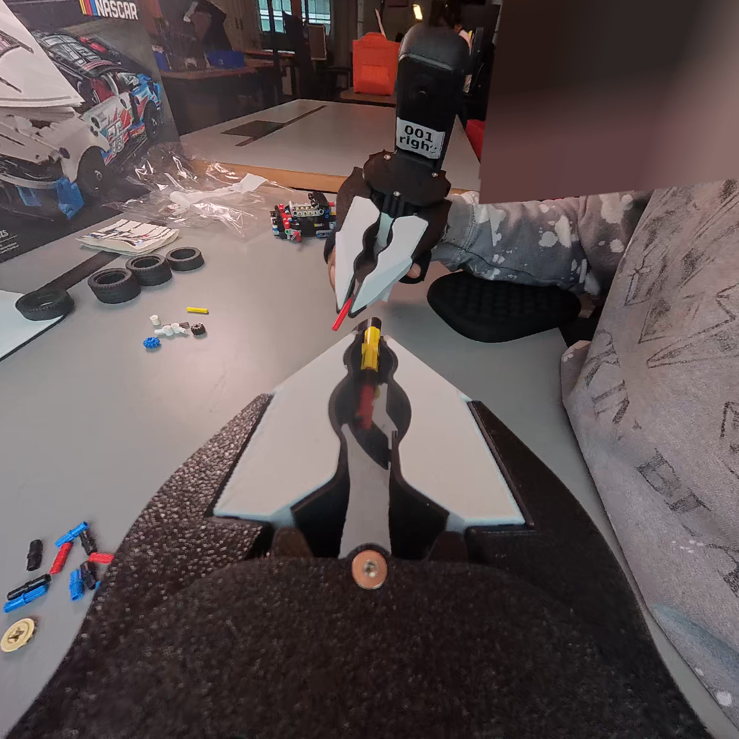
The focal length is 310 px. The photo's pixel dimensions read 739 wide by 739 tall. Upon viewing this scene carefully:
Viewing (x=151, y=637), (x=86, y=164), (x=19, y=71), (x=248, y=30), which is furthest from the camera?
(x=248, y=30)

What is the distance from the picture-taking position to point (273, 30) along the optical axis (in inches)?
128.73

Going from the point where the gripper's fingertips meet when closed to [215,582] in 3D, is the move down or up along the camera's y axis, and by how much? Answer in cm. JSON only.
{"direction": "down", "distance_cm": 4.9}

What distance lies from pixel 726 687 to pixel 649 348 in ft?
0.589

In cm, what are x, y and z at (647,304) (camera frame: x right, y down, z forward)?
(20.1, -4.7, 22.4)

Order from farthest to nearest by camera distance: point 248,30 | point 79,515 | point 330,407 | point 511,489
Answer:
point 248,30 → point 79,515 → point 330,407 → point 511,489

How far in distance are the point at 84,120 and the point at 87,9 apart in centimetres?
13.3

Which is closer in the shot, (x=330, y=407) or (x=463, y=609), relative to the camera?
(x=463, y=609)

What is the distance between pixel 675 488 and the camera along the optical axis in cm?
17.8

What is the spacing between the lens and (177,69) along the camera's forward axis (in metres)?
2.293

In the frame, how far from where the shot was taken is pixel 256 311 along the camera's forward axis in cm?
35.8

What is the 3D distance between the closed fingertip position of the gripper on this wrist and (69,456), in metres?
0.243

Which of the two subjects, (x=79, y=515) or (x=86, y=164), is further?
(x=86, y=164)

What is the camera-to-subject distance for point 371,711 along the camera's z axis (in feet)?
0.126

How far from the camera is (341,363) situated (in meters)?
0.112

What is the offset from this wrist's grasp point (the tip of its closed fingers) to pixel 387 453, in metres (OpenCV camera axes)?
(0.014, 0.078, 0.083)

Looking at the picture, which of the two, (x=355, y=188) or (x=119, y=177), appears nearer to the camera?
(x=355, y=188)

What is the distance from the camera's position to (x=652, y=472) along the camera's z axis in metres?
0.191

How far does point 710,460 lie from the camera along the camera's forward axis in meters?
0.162

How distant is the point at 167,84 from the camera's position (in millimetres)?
2328

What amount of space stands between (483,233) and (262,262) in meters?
0.294

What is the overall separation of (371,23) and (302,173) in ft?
17.852

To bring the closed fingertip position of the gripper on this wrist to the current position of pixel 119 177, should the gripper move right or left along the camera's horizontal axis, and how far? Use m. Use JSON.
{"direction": "left", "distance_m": 0.405}

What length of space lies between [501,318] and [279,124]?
3.427 feet

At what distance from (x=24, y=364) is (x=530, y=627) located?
0.415 metres

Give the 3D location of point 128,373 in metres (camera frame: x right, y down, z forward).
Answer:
(-0.220, 0.004, 0.282)

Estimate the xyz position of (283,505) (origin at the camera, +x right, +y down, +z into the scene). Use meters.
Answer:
(-0.018, 0.029, 0.065)
